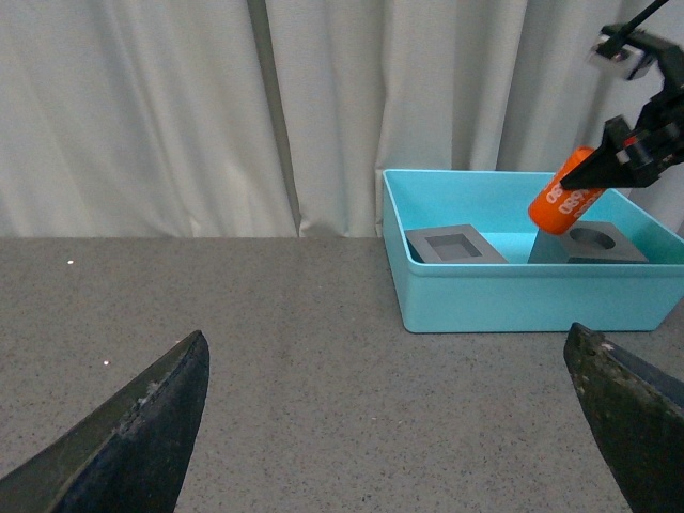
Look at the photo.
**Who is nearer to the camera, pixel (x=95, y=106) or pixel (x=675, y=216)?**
Pixel (x=95, y=106).

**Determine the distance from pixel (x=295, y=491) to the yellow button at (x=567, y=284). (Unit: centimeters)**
The camera can't see the yellow button from here.

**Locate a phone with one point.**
I can't find the phone in this picture.

